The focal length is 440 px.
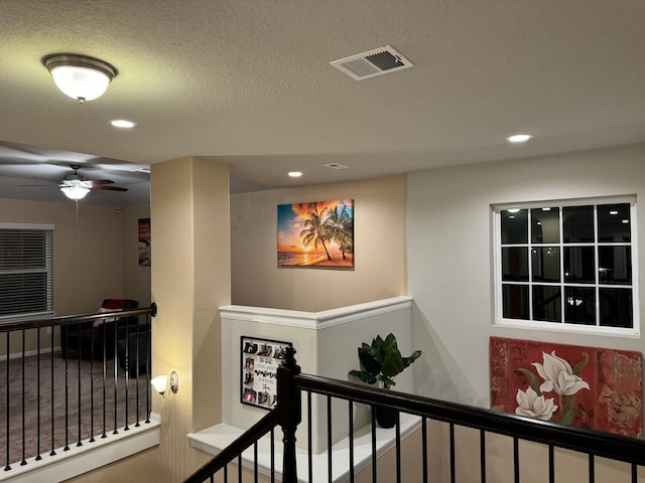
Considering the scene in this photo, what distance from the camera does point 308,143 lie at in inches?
134

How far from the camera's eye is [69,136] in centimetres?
309

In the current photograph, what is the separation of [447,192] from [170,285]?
9.25 feet

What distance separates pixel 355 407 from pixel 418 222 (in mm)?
1979

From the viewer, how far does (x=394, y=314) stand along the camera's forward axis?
433 centimetres

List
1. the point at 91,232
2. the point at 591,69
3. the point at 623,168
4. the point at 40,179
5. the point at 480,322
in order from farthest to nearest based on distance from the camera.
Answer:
the point at 91,232
the point at 40,179
the point at 480,322
the point at 623,168
the point at 591,69

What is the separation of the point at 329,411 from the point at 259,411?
2305 mm

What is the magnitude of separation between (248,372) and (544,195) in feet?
9.95

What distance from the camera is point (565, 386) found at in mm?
3756

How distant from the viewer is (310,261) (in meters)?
5.54

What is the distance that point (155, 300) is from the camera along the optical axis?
162 inches

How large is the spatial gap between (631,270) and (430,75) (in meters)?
2.73

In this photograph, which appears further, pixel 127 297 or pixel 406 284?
pixel 127 297

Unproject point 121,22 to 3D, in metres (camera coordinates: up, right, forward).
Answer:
(0.78, -0.71, 1.56)

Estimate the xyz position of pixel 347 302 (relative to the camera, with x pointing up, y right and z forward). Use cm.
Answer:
(-73, 30, 527)

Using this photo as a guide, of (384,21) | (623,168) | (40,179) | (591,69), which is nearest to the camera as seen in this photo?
(384,21)

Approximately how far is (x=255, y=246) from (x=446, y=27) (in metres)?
4.77

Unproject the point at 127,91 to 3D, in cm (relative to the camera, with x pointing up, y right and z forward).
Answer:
(76, -99, 222)

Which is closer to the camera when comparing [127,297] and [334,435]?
[334,435]

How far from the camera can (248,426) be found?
3.83 meters

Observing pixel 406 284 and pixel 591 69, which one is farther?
pixel 406 284

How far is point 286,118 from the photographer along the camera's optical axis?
9.00ft

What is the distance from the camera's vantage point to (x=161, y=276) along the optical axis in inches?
160
